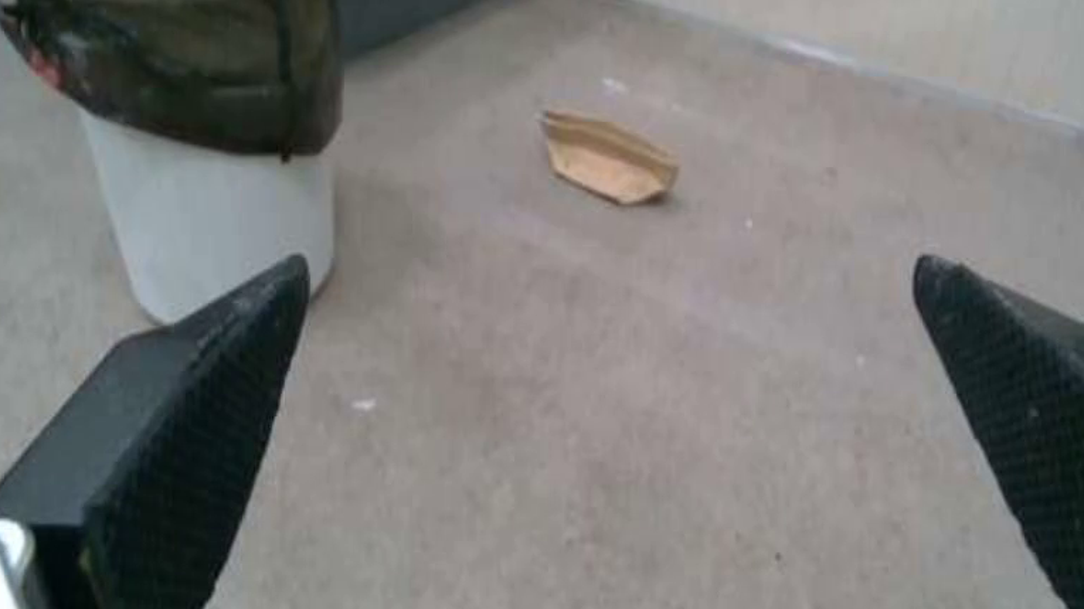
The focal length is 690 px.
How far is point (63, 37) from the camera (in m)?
0.514
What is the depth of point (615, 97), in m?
1.147
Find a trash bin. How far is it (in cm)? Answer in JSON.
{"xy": [197, 101], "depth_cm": 53.3}
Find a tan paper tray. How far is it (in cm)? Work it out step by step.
Location: (607, 159)
Opposite edges: (541, 129), (671, 190)
Size in pixels = √((671 − 541)² + (190 − 129)²) = 144 px
Physical size ≈ 19.2 cm
Distance = focal length × physical size / size in pixels = 690 × 19.2 / 144 = 92.0 cm
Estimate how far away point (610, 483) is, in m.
0.547
